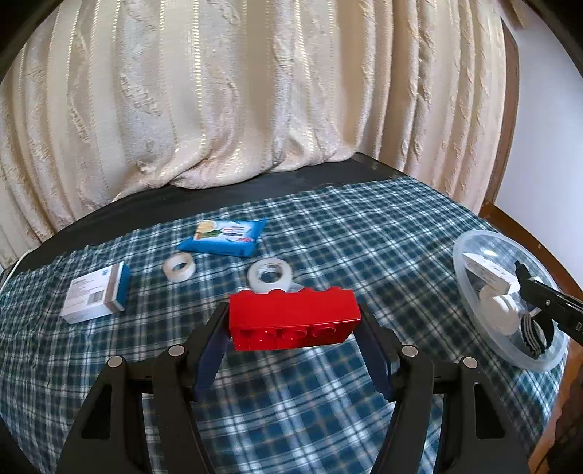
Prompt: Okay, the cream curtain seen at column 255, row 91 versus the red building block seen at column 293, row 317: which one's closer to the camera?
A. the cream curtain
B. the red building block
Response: B

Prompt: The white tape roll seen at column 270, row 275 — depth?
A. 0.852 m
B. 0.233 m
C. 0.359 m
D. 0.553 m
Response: B

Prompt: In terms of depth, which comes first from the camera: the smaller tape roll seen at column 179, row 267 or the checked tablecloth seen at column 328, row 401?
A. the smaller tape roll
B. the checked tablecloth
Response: B

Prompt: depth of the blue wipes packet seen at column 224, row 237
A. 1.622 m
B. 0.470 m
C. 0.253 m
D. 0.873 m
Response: C

